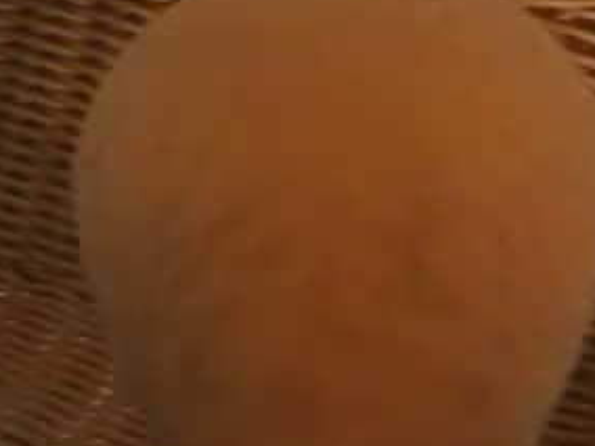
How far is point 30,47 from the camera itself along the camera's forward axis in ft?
1.073

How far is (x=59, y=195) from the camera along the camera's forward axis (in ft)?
1.074

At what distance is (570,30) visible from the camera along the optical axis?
0.930 feet

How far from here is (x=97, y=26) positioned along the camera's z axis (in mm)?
321

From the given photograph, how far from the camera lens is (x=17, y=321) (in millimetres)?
319

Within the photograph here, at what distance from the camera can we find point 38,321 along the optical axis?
320 mm

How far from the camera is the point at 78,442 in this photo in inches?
11.06

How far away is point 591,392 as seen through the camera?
0.293m
